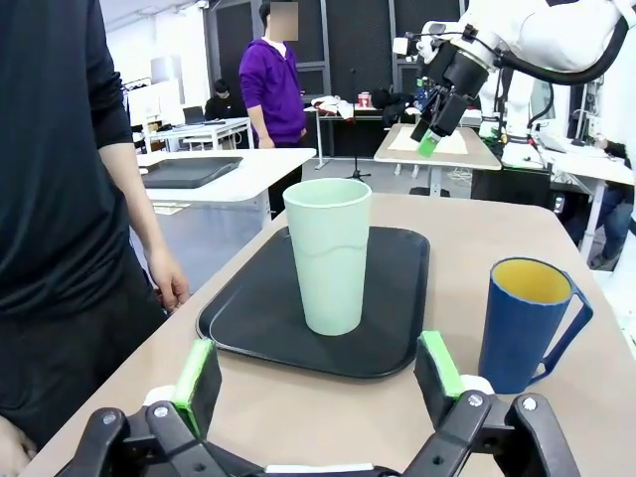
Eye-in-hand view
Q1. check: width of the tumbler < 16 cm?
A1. yes

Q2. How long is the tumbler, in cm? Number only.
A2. 17.5

